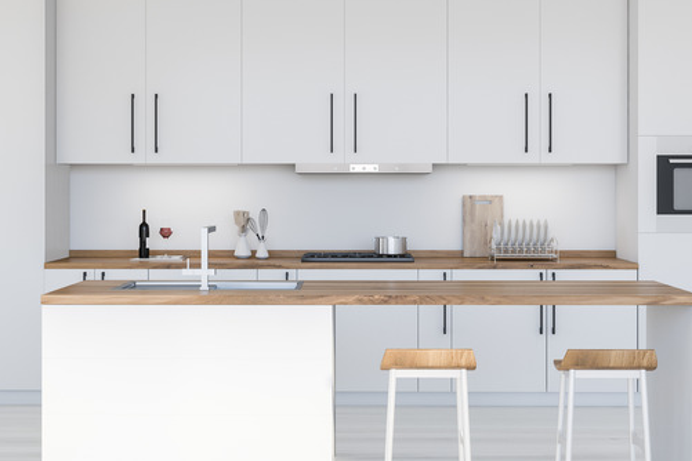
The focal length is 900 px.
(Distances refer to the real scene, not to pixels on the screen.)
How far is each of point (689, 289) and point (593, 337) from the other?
62cm

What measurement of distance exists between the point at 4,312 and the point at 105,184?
3.44 ft

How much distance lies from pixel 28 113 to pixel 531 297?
3.33 m

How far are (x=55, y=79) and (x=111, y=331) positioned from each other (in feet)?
8.55

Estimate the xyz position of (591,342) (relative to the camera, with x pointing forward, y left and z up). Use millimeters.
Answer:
(5303, -1439, -658)

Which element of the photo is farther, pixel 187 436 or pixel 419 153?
pixel 419 153

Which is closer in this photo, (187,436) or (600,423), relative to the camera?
(187,436)

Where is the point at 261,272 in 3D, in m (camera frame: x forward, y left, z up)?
(5.34, 0.50, -0.25)

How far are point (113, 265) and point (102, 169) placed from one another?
34.0 inches

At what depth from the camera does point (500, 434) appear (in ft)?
15.6

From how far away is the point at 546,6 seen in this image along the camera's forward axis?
17.8 feet

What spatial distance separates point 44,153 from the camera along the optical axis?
5324mm

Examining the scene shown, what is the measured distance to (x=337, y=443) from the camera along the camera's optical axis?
4.56m

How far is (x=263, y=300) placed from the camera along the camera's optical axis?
131 inches

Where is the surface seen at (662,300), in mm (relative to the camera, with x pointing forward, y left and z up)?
(3342, -1170, -258)

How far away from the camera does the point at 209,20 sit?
547 centimetres

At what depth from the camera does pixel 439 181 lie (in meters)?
5.88

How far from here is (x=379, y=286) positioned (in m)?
3.68

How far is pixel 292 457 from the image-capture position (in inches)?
134

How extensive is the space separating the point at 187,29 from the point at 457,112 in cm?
172

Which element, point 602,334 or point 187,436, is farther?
point 602,334
